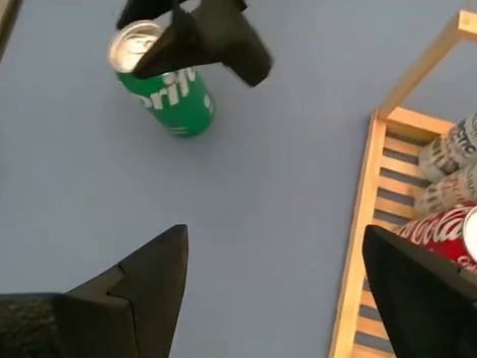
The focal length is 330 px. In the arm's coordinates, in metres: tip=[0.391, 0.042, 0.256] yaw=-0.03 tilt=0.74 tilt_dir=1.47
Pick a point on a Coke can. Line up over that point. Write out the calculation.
Coke can: pixel (474, 233)
Spot straight below the gripper: (241, 291)
Error right in the picture ~ 0.175 m
Error up in the picture ~ 0.036 m
Picture right, in the arm's axes = (cos(yaw), sin(yaw)) = (cos(-0.03), sin(-0.03)) = (1.000, -0.030)
Picture up, in the arm's axes = (-sin(yaw), cos(yaw)) = (0.030, 1.000)
Move = error right * picture right + error up * picture up = 0.175 * (1.000, -0.030) + 0.036 * (0.030, 1.000) = (0.176, 0.031) m
Target = tip + move = (0.391, 0.042) + (0.176, 0.031) = (0.567, 0.073) m
Distance to move = sqrt(0.176**2 + 0.031**2) = 0.179 m
Lined up before moving (within 0.02 m)? 0.179 >= 0.02, so no
